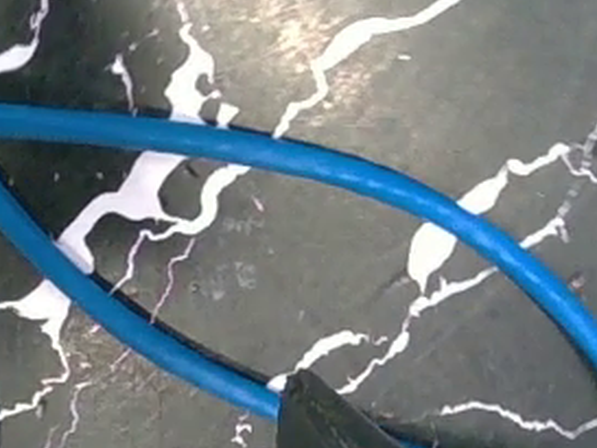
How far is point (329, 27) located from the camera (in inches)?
7.12

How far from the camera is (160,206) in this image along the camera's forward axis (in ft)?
0.604

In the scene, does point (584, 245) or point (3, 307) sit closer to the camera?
point (3, 307)

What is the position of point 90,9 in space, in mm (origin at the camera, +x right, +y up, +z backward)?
(-38, 39, -169)

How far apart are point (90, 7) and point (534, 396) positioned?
12.7 cm

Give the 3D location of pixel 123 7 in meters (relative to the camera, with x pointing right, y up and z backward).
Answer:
(-0.032, 0.039, -0.171)

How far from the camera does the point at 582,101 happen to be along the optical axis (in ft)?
0.649

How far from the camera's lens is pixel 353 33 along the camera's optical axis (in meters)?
0.182

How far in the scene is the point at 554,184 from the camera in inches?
7.97

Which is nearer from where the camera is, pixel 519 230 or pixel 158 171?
pixel 158 171

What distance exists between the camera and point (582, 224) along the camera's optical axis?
207mm

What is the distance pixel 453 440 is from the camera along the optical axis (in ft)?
0.712

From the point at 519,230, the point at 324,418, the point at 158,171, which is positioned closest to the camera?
the point at 324,418

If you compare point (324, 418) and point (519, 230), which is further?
point (519, 230)

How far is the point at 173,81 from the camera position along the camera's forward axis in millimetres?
177

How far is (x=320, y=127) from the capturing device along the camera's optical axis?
0.612 ft

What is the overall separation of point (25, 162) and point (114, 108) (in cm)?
2.0

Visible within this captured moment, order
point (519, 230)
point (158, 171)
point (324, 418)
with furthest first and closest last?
1. point (519, 230)
2. point (158, 171)
3. point (324, 418)

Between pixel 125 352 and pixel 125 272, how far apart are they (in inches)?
0.71

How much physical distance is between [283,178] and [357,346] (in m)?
0.041

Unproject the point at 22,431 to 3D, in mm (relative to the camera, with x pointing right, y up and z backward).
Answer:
(-58, -44, -192)

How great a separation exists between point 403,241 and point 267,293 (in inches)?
1.16

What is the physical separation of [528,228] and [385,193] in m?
0.034
